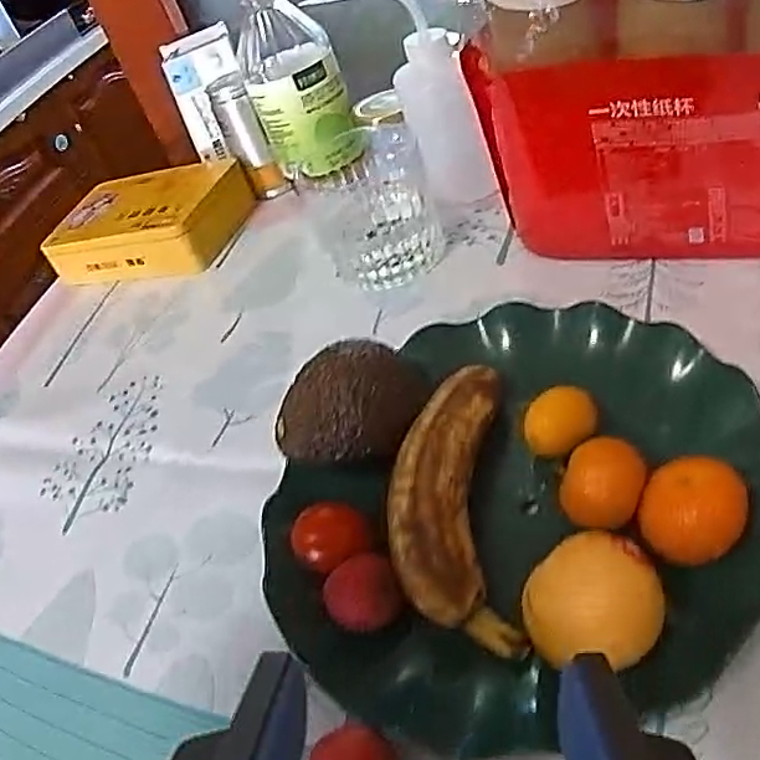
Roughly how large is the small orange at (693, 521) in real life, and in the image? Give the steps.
True span ≈ 4.4 cm
Edge pixels: (693, 456), (693, 564)
Apparent span = 564 − 456 = 108 px
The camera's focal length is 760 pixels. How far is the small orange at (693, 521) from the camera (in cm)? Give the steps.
Distance from the camera = focal length × true span / apparent span = 760 × 4.4 / 108 = 31.0 cm
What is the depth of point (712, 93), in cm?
33.0
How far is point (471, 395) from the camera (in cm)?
36.5
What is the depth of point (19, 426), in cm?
51.6
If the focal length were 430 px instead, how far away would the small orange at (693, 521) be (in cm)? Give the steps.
Distance from the camera = focal length × true span / apparent span = 430 × 4.4 / 108 = 17.5 cm
